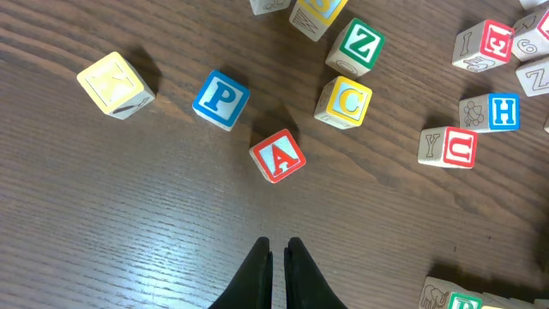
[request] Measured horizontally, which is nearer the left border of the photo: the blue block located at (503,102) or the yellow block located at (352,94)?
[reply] The yellow block
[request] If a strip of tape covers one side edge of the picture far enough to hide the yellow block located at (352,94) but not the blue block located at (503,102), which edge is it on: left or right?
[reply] Left
